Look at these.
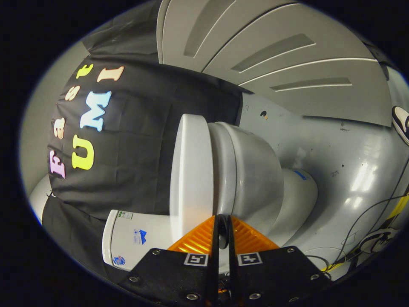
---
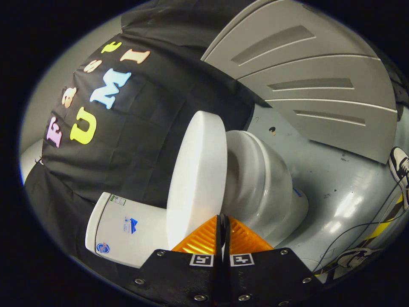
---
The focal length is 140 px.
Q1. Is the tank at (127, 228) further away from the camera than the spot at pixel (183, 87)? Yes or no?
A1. no

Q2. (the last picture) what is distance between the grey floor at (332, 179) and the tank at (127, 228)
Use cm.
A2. It comes to 69.6 centimetres.

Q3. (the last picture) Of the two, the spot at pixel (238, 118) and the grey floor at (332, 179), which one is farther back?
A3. It would be the spot at pixel (238, 118).

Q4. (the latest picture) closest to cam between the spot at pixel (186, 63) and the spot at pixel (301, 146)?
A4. The spot at pixel (301, 146) is nearer the lens.

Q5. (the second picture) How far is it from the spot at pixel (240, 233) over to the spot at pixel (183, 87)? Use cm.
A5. Around 106.9 centimetres.

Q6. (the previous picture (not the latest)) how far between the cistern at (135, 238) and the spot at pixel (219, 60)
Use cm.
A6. It comes to 58.7 centimetres.

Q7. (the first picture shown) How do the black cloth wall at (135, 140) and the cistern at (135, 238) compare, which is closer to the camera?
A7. That's the cistern.

